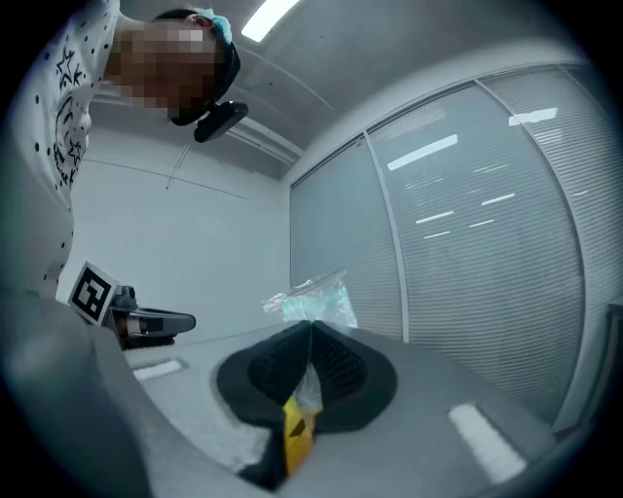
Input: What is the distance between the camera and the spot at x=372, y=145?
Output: 104.5 cm
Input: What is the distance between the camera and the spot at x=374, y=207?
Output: 99.0 cm
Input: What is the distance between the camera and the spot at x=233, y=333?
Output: 119.8 cm
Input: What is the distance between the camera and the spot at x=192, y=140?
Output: 128.2 cm
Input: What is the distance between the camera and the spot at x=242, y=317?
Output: 130.8 cm
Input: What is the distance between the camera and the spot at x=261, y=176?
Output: 190.0 cm
